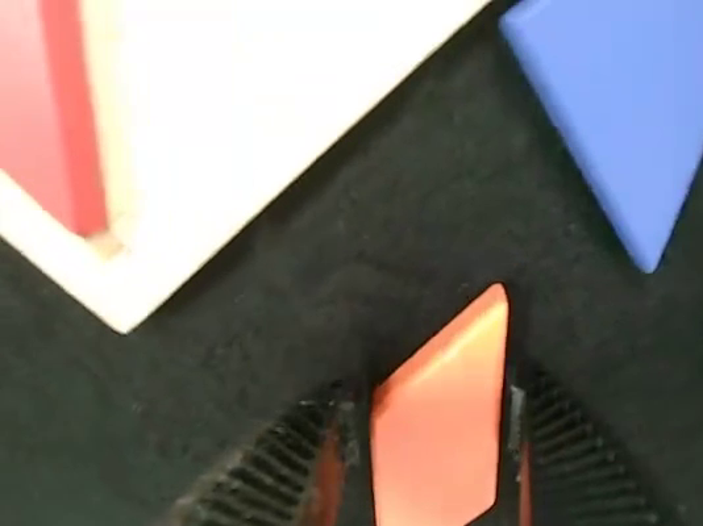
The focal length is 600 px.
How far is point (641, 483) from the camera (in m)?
0.092
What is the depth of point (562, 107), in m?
0.089
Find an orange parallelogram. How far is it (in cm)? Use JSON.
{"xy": [437, 406], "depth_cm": 11.8}
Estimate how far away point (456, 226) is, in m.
0.108
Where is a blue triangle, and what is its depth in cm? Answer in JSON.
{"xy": [629, 75], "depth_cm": 8.7}
